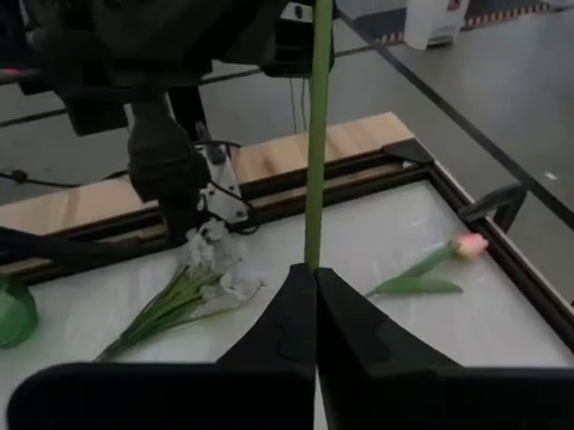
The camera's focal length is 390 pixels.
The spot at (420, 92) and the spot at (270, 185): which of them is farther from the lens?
The spot at (420, 92).

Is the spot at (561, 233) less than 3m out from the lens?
Yes.

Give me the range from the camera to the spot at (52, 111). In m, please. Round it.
2.4m.

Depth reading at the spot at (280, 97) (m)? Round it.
2.4m.

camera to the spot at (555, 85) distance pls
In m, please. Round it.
2.3m.

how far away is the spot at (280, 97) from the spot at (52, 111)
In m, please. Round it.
1.5m.

